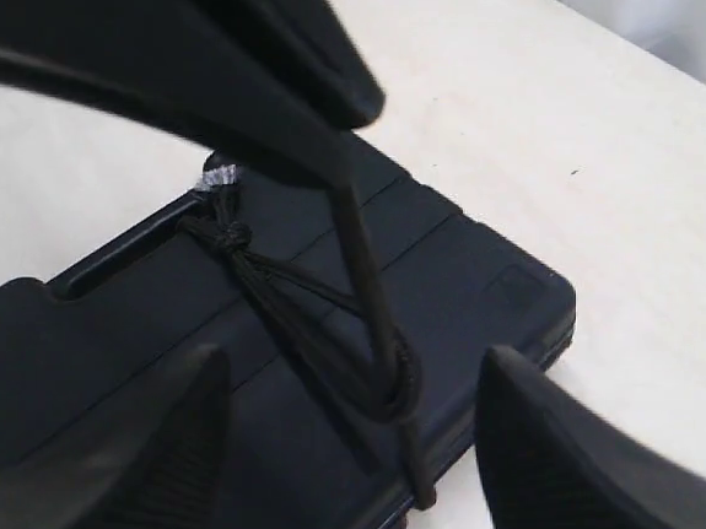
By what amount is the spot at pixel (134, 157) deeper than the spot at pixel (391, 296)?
0.140m
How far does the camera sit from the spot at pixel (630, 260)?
0.362m
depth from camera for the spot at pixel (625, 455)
0.080m
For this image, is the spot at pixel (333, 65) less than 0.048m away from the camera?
no
